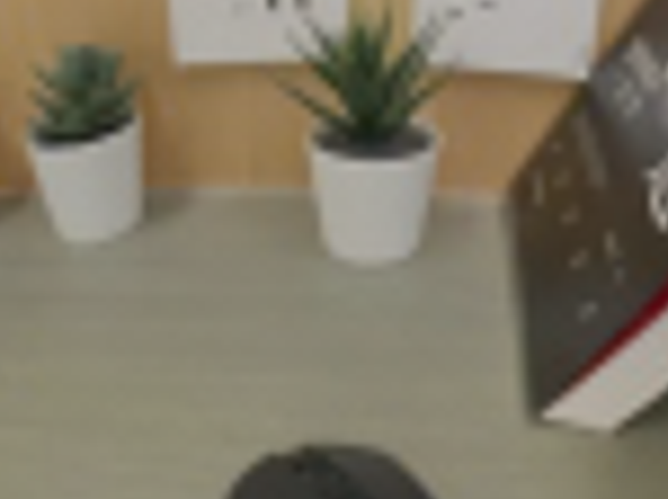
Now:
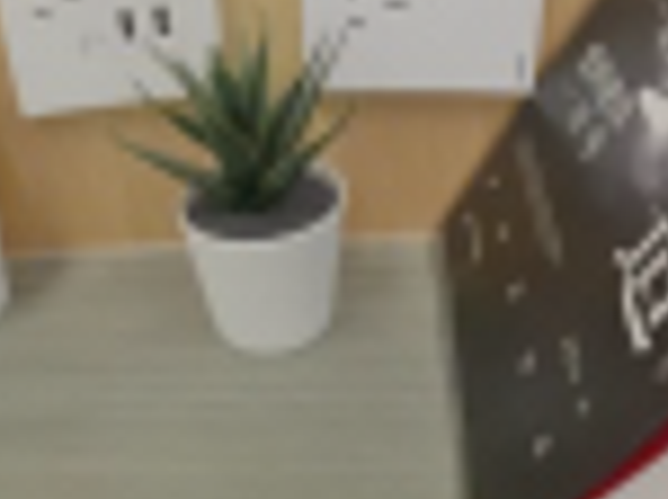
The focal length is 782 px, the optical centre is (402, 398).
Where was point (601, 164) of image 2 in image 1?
[638, 119]
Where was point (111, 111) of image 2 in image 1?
[251, 66]
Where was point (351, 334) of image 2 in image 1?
[434, 257]
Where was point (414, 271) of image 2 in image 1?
[486, 222]
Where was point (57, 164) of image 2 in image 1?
[197, 110]
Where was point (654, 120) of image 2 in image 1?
out of view
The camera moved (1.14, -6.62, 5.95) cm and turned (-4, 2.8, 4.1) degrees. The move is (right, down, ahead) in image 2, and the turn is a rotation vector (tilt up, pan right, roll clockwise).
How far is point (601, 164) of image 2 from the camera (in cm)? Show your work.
Match in image 1: (638, 119)
Lens distortion: too large to triangulate
Depth by eye ≈ 22.1 cm
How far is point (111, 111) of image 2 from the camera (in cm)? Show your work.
Match in image 1: (251, 66)
Lens distortion: too large to triangulate
Depth by eye ≈ 28.2 cm
